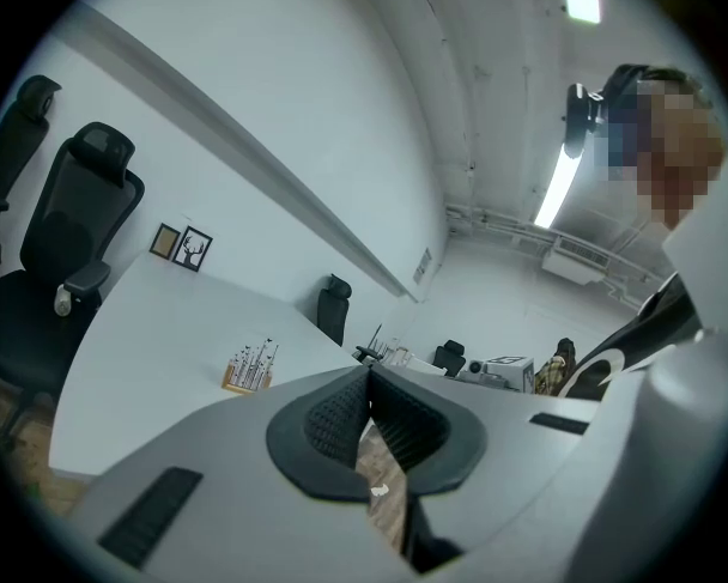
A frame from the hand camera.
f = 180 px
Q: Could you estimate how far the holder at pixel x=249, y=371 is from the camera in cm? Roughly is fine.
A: ~35 centimetres
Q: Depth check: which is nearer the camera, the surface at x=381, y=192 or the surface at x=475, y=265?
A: the surface at x=381, y=192
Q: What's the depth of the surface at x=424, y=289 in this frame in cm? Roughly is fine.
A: ~314 centimetres
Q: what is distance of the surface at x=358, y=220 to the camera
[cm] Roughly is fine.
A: ~135 centimetres
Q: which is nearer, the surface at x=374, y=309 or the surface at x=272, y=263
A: the surface at x=272, y=263
